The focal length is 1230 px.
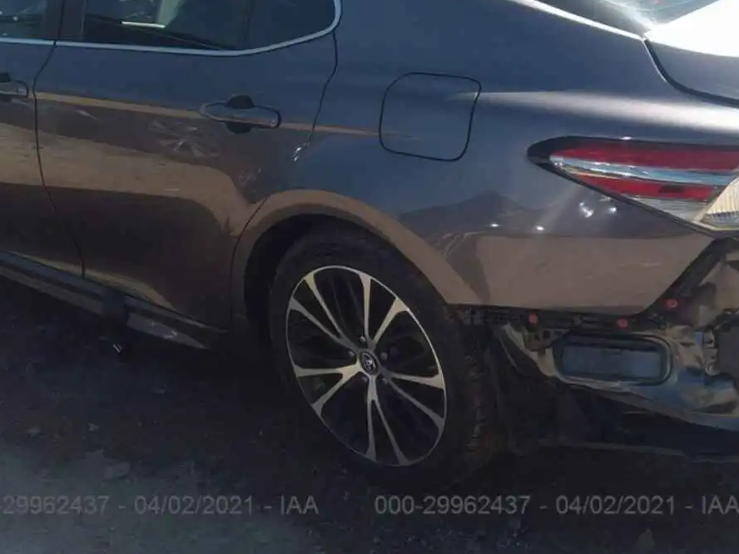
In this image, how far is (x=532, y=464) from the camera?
11.8 ft

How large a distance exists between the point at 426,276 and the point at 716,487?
3.56ft

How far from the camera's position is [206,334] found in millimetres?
3748

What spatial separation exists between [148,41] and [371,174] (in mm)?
1021

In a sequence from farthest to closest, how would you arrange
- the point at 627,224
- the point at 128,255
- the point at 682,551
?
the point at 128,255, the point at 682,551, the point at 627,224

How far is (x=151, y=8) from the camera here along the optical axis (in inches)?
146

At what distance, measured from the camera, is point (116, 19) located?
378 centimetres

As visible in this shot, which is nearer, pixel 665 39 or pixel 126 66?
pixel 665 39

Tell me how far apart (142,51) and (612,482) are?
184 cm

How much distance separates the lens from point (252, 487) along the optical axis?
365 centimetres

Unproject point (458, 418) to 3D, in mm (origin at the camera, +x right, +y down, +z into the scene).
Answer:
(226, 356, 3138)

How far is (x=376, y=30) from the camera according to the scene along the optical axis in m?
3.11

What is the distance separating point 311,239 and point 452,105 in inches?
23.1

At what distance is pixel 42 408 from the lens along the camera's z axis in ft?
13.7

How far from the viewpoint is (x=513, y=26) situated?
2919 mm

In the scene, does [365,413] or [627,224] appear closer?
[627,224]

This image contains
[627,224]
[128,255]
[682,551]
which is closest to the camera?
[627,224]

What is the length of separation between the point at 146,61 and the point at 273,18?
47 cm

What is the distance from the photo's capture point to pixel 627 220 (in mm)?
2680

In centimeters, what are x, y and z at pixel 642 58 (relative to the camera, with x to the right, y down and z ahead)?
(62, -50, 277)

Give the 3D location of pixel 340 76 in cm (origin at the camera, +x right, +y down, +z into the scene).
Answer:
(-7, -52, 313)

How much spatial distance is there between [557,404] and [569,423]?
0.17ft

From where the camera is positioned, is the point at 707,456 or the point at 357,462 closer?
the point at 707,456
